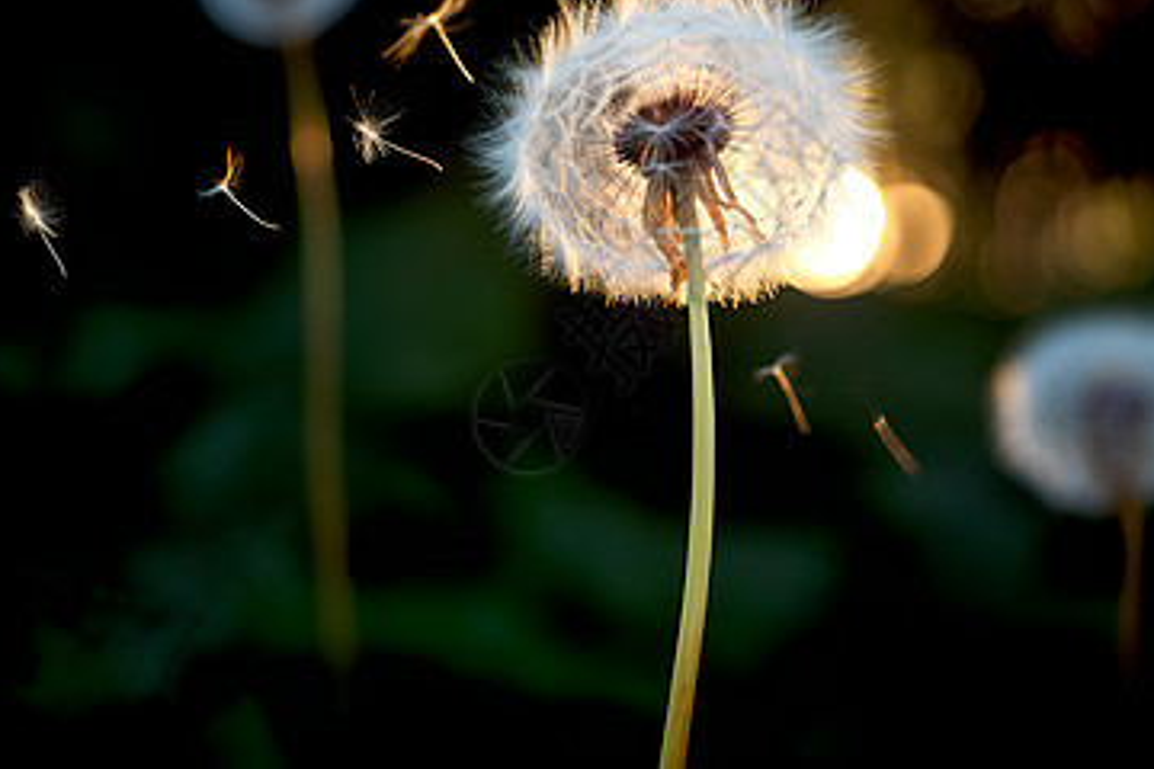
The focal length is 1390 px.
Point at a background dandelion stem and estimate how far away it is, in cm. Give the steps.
Position in the image: (322, 357)
Edges: (302, 49), (341, 684)
Apparent size = sqrt((341 - 302)^2 + (684 - 49)^2) = 636 px
Actual size ≈ 16.3 cm
Depth = focal length * actual size / apparent size = 1390 * 16.3 / 636 = 35.6 cm
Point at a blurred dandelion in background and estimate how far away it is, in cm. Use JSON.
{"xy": [286, 8], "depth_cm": 32.4}
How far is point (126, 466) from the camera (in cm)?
36.3
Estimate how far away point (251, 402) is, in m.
0.386
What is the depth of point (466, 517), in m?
0.381
